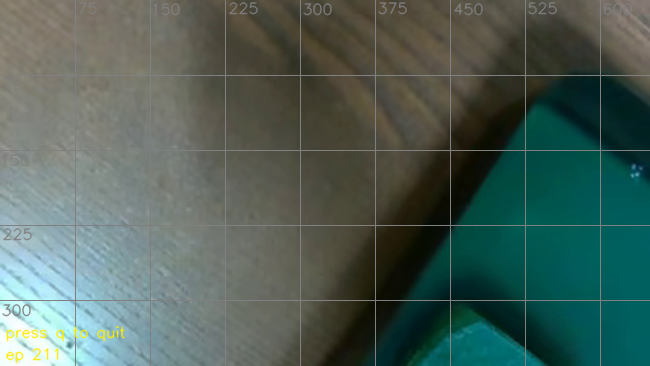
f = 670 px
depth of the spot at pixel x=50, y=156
~25.2 cm
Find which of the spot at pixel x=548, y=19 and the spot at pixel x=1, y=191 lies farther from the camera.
The spot at pixel x=548, y=19
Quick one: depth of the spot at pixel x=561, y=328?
~30.4 cm
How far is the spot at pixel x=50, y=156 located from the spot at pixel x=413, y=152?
~15.0 cm
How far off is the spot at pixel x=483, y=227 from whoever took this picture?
~29.3 cm
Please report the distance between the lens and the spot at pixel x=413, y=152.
~28.9 cm
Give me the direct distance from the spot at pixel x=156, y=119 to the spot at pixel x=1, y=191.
~6.9 cm
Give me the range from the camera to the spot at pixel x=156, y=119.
~26.3 cm
